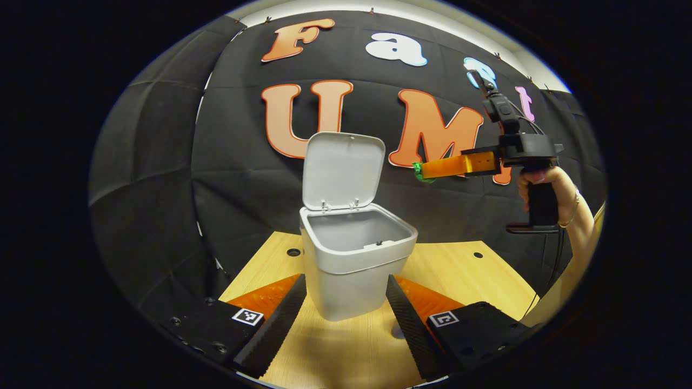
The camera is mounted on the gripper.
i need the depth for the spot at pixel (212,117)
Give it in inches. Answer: Roughly 16.8 in
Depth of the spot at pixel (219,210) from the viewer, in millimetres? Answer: Roughly 606 mm
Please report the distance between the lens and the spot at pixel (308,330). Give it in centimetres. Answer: Roughly 31.5 cm
